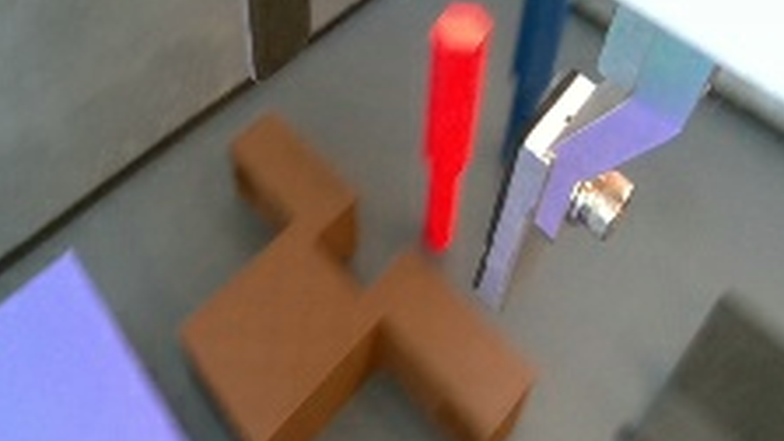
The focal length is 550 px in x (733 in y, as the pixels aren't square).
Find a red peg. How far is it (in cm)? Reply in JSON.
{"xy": [460, 40], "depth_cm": 22.1}
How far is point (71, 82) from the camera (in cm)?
30.9
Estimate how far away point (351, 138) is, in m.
0.342
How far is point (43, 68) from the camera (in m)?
0.302
